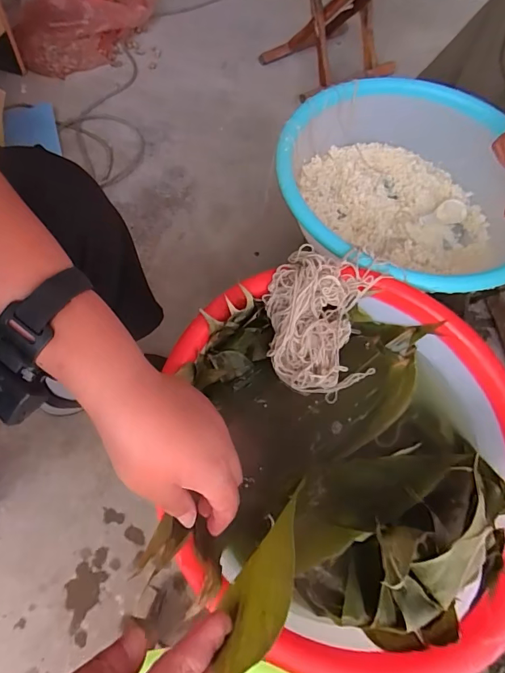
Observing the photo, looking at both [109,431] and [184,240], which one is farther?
[184,240]

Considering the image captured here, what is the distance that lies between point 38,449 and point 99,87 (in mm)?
982

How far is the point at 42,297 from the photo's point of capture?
0.842 feet

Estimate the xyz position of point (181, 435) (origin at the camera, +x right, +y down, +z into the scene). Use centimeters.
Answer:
(-4.8, 6.1, 28.0)

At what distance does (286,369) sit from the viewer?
461 mm

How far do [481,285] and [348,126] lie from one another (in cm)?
33.4

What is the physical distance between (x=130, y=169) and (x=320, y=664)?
94.1 centimetres

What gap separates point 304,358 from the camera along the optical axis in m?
0.45

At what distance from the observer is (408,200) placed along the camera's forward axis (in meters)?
0.65

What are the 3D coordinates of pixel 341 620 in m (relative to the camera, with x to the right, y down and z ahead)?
(0.069, 0.229, 0.395)

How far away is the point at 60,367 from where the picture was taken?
0.26 meters

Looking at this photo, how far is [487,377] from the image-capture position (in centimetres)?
46.4

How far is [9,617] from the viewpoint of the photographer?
61.5cm

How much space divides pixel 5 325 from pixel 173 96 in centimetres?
106.9

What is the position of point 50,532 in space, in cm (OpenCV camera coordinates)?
(-31.8, 29.7, 66.4)

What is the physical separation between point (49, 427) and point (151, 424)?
1.757 ft

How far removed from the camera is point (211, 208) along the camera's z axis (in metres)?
0.92

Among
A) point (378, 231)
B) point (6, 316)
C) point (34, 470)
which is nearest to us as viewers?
point (6, 316)

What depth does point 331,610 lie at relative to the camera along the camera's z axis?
1.334 feet

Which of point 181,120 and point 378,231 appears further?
point 181,120

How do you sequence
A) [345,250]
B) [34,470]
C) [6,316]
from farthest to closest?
[34,470] → [345,250] → [6,316]

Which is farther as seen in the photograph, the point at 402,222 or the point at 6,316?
the point at 402,222

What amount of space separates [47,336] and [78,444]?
51.6cm
